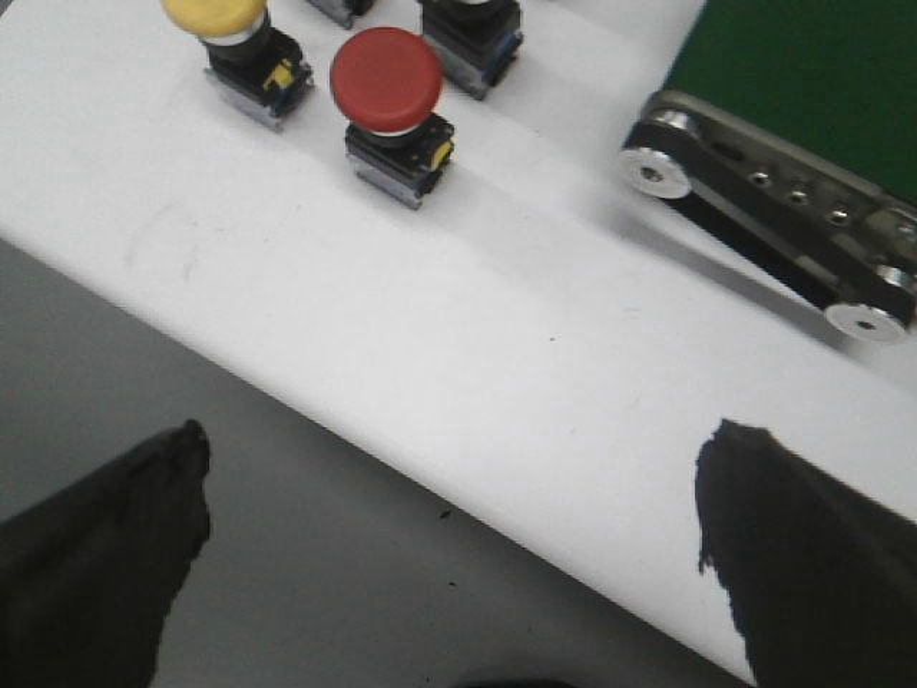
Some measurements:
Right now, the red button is 17.0 centimeters from the gripper tips.
